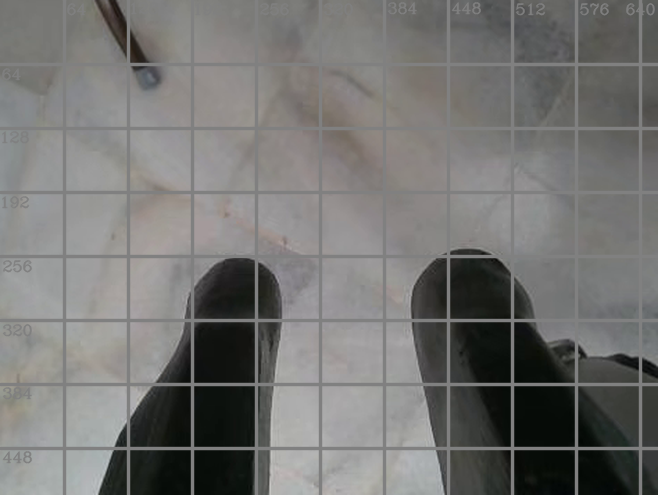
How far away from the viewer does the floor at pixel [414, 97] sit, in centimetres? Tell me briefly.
Estimated at 60.3 centimeters.
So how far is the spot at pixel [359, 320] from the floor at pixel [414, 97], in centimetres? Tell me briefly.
~24.6 centimeters
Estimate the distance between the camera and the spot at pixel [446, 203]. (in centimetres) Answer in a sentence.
It's roughly 60.3 centimeters from the lens.
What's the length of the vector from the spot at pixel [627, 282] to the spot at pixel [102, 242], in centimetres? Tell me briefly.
Roughly 58.4 centimeters in a straight line.
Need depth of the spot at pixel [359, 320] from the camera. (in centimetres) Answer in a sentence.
The spot at pixel [359, 320] sits about 62.6 centimeters away.
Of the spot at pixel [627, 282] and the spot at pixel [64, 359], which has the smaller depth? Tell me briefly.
The spot at pixel [627, 282], it seems.
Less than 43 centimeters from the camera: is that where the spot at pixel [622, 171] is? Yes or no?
no
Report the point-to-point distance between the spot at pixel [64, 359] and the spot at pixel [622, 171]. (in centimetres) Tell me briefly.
About 67.4 centimeters, straight-line.
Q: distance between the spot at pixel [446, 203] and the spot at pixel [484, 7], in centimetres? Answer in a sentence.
The distance is about 20.2 centimeters.
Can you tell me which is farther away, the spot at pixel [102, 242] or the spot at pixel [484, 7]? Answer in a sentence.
My answer is the spot at pixel [102, 242].
